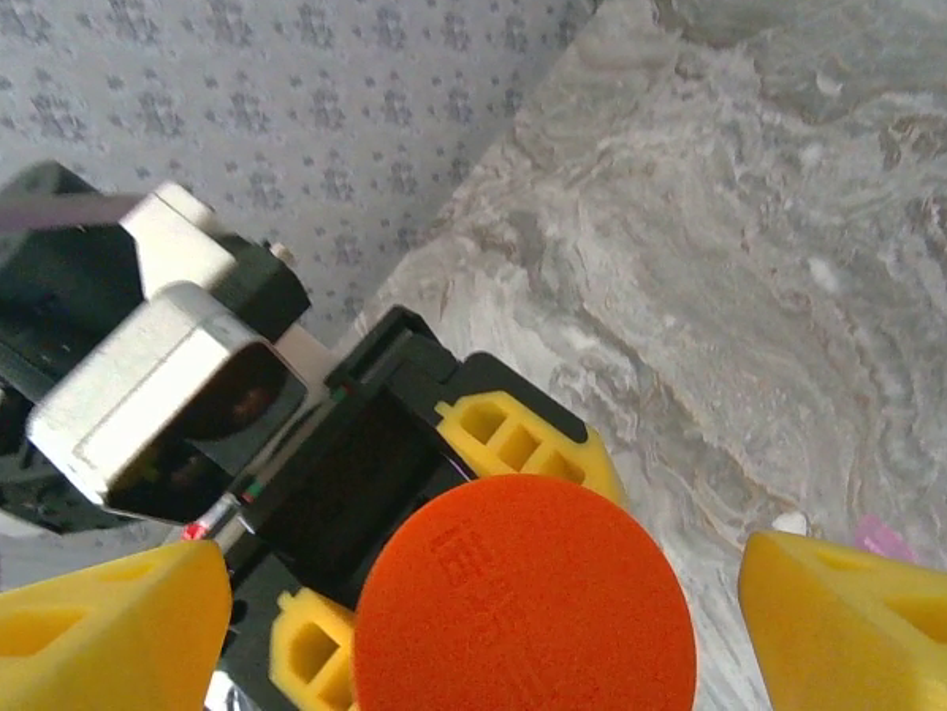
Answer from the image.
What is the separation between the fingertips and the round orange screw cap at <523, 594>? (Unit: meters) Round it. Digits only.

0.01

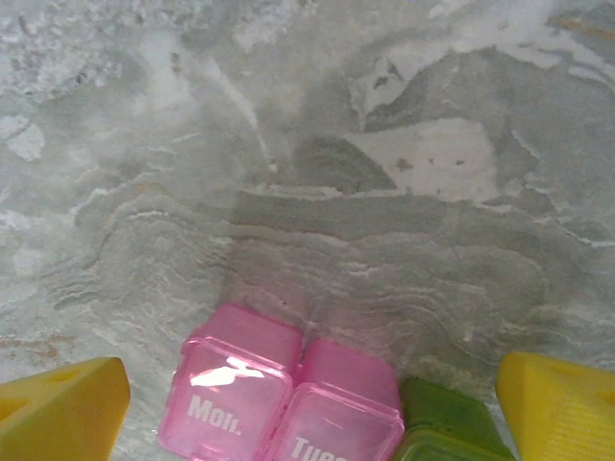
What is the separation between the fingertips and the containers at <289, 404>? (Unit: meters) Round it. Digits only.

0.01

